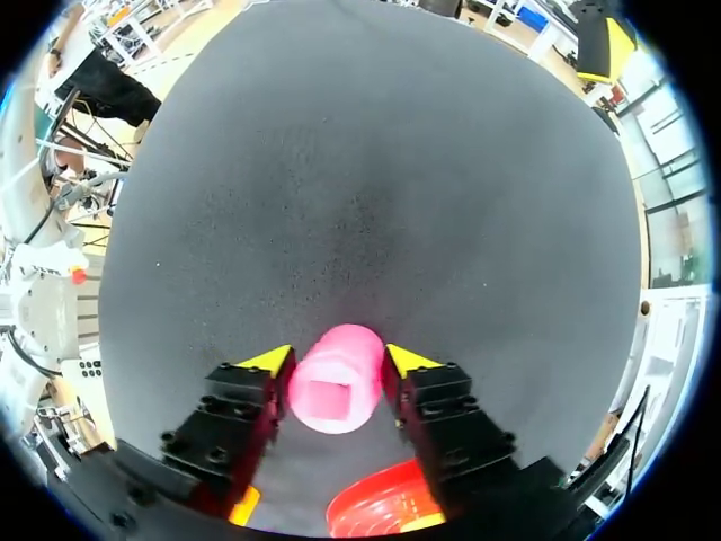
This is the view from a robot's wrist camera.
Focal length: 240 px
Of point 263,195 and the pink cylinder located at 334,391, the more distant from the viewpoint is point 263,195.
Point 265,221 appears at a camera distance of 13.5 cm.
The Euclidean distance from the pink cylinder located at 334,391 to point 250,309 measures 8.0 cm.
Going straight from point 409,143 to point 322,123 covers 5.9 cm.
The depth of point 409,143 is 13.7 cm.
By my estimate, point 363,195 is 13.5 cm from the camera.
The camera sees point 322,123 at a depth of 14.0 cm.
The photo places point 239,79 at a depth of 14.6 cm.
